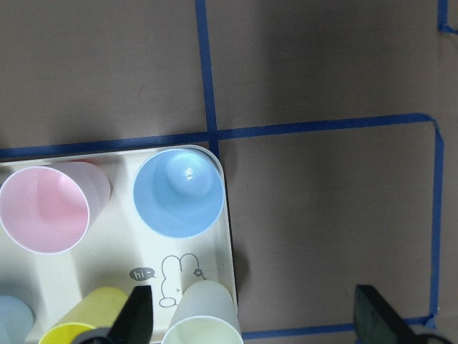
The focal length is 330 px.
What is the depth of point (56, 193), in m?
0.34
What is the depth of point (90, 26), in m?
0.33
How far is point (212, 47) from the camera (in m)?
0.33
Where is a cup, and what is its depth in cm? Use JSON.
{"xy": [51, 203], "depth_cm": 33.2}
